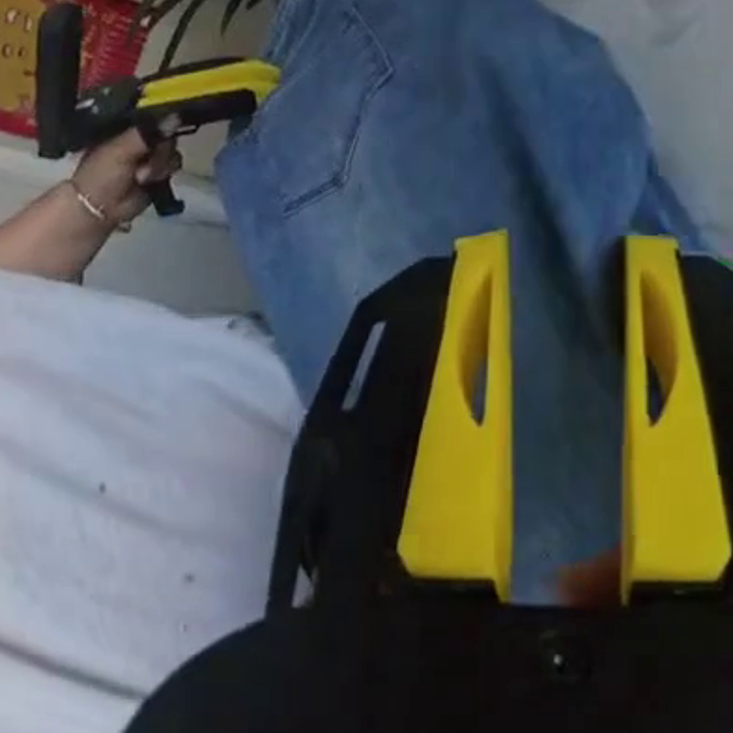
Which is farther out, the point at [679, 21] or the point at [692, 580]?
a. the point at [692, 580]
b. the point at [679, 21]

b

What's the camera's distance to the point at [722, 98]?
a. 6 inches
b. 9 inches

a

What's the camera's distance to the point at [659, 0]?
a. 13 inches
b. 7 inches

b

Let me know the depth of the point at [655, 109].
a. 5 inches
b. 7 inches

b

Determine the distance from the point at [679, 21] to the point at [674, 167].
a. 1 inch
b. 6 inches
c. 13 inches
d. 3 inches

d

Please estimate how far the point at [692, 580] lies from the point at [659, 0].
a. 6 inches
b. 10 inches

b

How far into the scene is the point at [674, 167], counting from the camera?
a. 3 inches
b. 4 inches
c. 7 inches
d. 2 inches

c

Tell me the distance from the camera to the point at [707, 27].
a. 3 inches
b. 6 inches

b

